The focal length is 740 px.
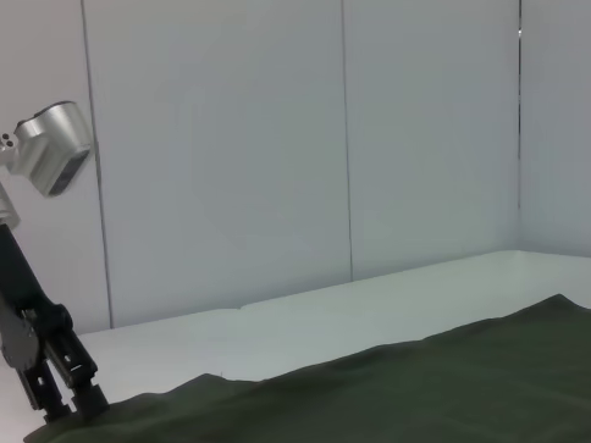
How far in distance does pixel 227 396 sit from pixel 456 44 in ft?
2.707

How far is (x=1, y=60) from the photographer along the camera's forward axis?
2.790ft

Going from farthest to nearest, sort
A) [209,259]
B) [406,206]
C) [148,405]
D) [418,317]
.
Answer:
[406,206] → [209,259] → [418,317] → [148,405]

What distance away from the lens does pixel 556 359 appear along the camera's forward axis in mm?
672

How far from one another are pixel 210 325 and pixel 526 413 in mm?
452

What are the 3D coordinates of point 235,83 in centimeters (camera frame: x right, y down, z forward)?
(-8.1, -18.6, 101.2)

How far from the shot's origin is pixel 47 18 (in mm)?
872

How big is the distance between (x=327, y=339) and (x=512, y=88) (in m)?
0.719

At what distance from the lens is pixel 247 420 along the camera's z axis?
55.1cm

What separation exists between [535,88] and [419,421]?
903 mm

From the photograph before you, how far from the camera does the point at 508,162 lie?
1325mm

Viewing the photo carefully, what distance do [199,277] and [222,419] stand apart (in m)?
0.461

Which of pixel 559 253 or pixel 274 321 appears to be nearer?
pixel 274 321

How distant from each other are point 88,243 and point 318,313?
0.293 m

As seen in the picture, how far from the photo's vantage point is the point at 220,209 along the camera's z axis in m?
1.012

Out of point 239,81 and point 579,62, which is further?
point 579,62

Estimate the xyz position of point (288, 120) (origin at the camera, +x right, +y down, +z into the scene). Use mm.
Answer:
(-9, -145, 1065)

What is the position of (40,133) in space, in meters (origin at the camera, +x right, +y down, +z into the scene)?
(-0.199, -0.069, 0.598)

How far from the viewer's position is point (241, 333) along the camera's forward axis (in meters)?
0.853

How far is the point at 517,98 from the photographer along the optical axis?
131.9cm

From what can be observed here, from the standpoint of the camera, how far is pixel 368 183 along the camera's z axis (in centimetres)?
115.7

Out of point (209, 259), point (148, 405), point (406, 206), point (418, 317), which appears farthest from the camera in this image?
point (406, 206)

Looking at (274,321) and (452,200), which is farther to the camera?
(452,200)
